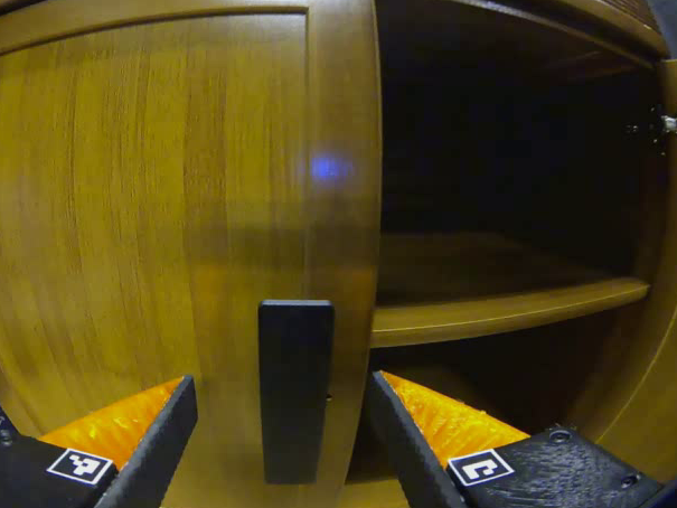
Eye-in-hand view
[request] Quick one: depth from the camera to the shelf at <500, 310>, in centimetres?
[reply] Approx. 20.6 centimetres.
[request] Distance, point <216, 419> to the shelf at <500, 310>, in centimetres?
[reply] Approx. 18.8 centimetres.
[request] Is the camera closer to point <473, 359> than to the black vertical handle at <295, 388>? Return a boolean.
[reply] False
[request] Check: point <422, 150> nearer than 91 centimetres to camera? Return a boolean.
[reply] True
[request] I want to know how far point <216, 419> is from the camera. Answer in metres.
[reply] Approx. 0.187 metres.
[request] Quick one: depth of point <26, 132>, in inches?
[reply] Approx. 4.7 inches.
